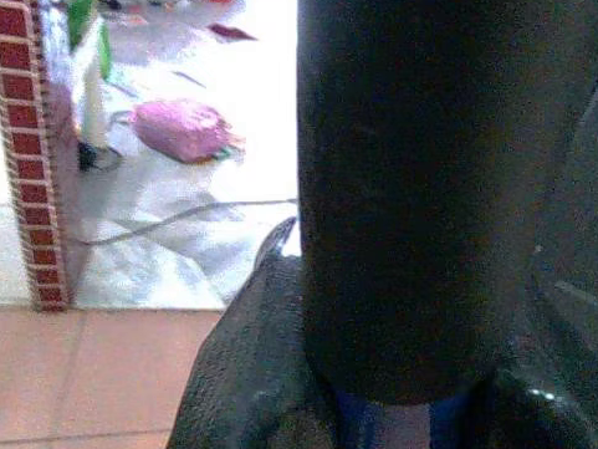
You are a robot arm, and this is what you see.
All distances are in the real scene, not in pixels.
**Next, the distance between point <225, 325> and point <303, 348>.**
11 mm

**Can you tell me whether point <303, 348> or point <92, 290> is closer to the camera?**
Point <303, 348>

**how far is point <168, 281> from point <41, 309> in real life**
238 mm

**In this picture, how far from the camera is point <225, 325>?**
67 mm

**Which is closest to the camera between point <220, 275> and point <41, 309>?**
Point <41, 309>

